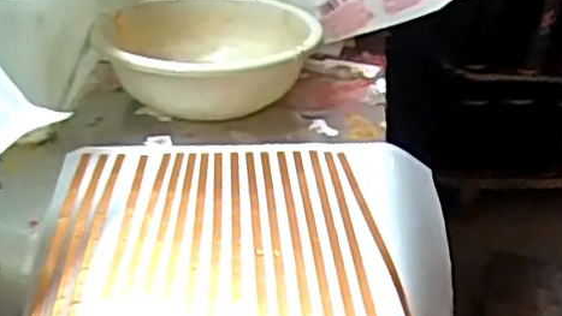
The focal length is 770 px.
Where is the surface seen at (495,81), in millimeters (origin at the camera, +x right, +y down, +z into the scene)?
(401, -145, 1481)

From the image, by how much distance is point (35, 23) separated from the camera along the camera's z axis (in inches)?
21.13

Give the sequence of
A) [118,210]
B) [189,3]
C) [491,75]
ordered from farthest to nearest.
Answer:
1. [491,75]
2. [189,3]
3. [118,210]

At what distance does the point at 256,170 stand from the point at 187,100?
8.1cm

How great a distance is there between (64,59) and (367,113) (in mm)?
258

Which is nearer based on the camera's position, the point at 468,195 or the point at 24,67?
the point at 24,67

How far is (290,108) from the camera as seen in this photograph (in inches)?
26.43

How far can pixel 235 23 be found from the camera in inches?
29.72

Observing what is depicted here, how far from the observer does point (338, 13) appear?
2.431ft

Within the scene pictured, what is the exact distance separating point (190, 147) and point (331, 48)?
0.741 ft

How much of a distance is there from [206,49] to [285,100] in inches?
5.07

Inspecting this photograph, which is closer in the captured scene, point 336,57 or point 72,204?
point 72,204

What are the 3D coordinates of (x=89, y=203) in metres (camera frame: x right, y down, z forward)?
(-0.131, 0.031, 0.524)

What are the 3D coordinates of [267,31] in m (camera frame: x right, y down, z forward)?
(-0.013, -0.122, 0.746)

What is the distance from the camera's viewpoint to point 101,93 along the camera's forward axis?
0.686 metres

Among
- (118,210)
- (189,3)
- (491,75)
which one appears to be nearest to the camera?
(118,210)

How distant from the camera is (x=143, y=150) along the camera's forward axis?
1.937 ft

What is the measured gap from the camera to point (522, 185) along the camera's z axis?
5.148ft

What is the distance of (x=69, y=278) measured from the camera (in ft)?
1.505

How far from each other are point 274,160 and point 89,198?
150 mm

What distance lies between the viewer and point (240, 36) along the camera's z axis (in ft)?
2.469

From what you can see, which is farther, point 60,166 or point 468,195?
point 468,195

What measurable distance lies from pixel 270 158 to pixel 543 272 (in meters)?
0.833
